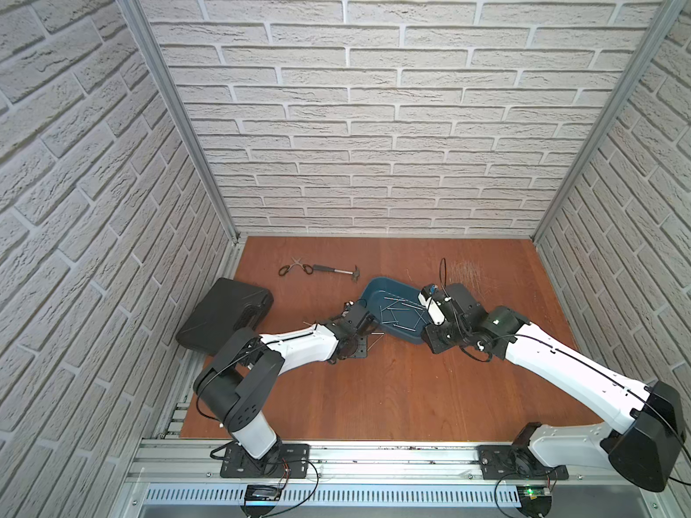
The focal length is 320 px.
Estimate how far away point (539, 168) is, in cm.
104.5
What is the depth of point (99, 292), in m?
0.643
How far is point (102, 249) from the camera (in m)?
0.647
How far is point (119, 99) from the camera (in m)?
0.688
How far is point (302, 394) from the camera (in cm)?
86.2
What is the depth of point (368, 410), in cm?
83.4
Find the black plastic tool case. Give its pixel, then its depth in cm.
(229, 305), 96.5 cm
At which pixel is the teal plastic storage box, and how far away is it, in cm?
(399, 309), 102.2 cm
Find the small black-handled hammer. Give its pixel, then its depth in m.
(355, 273), 1.103 m
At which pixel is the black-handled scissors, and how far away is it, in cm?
(283, 270), 112.0 cm
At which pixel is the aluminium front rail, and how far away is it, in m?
(338, 476), 0.748 m
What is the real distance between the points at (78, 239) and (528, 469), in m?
0.987
